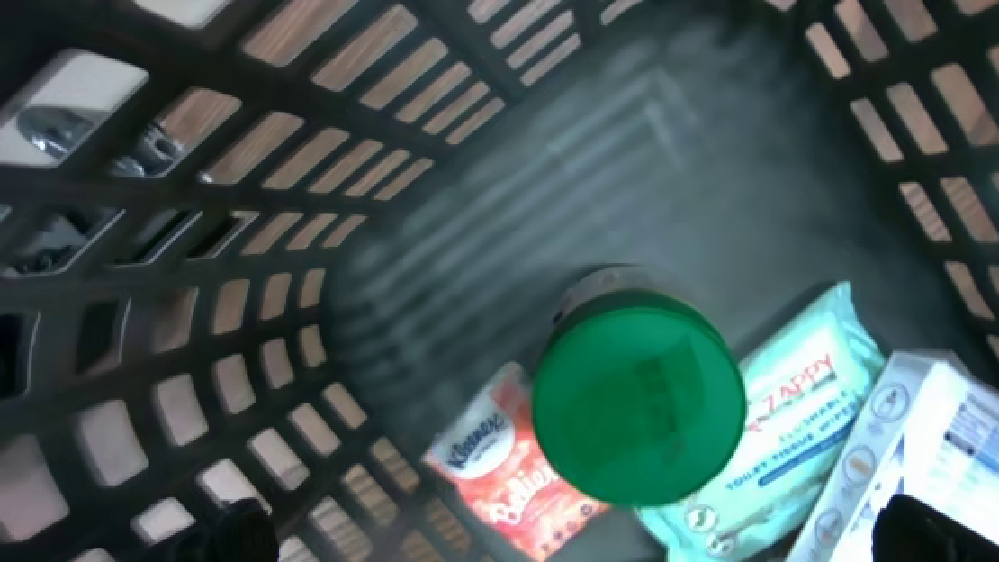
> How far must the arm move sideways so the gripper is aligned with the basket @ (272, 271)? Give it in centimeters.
left: 11.1
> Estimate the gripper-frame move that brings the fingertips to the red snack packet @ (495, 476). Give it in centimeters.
left: 3.4, then down: 9.0, then forward: 11.9
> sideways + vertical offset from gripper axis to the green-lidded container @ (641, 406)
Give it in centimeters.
right: 1.9, then down: 2.5
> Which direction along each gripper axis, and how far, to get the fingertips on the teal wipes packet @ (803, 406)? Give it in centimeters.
right: 9.2, then down: 6.3, then forward: 12.9
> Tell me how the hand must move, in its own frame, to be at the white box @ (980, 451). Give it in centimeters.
right: 15.7, then down: 7.1, then forward: 11.0
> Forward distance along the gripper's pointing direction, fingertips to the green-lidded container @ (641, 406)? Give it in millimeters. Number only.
74
